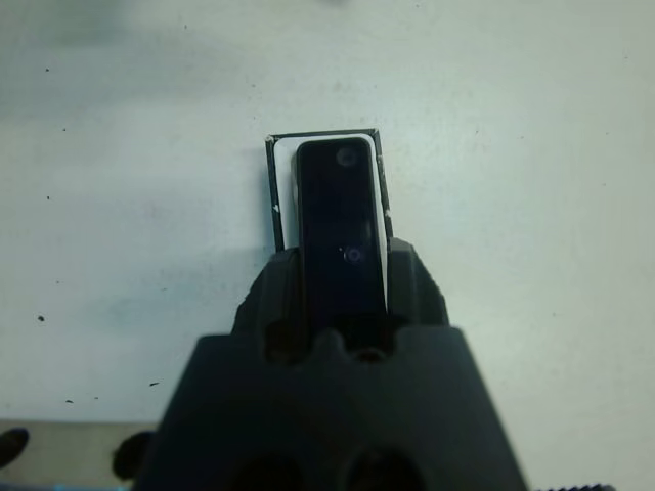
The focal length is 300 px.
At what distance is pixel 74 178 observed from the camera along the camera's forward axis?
0.140m

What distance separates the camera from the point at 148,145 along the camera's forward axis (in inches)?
5.73

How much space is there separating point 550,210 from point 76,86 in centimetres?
24.9

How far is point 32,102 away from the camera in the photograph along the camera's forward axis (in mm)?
142

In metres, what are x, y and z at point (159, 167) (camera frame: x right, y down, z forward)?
(-0.085, -0.046, 0.145)

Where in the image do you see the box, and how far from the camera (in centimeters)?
(274, 193), 12.7 centimeters

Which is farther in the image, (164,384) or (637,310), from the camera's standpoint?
(637,310)

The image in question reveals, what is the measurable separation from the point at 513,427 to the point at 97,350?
7.79 inches

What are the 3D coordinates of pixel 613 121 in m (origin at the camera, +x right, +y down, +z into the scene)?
(0.159, -0.082, 0.171)

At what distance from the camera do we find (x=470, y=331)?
0.496 ft

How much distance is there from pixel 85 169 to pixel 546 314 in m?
0.237

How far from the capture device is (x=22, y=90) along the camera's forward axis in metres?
0.142

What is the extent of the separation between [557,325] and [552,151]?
0.094 metres

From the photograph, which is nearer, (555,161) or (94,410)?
(94,410)

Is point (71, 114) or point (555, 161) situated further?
point (555, 161)

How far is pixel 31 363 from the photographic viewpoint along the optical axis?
13.1cm

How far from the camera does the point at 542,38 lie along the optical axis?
0.565 ft

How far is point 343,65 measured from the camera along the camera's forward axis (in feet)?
0.523
